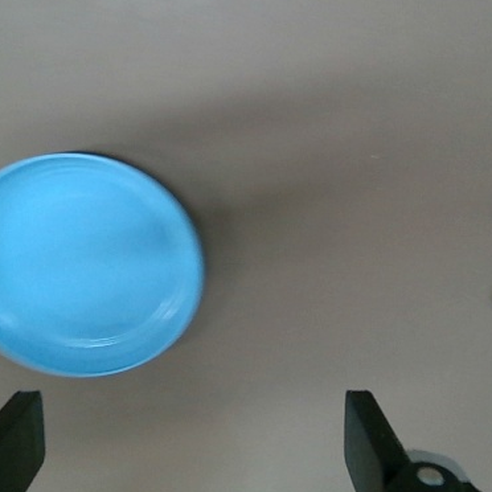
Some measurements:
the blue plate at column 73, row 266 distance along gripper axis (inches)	10.5
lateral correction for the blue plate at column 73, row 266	left
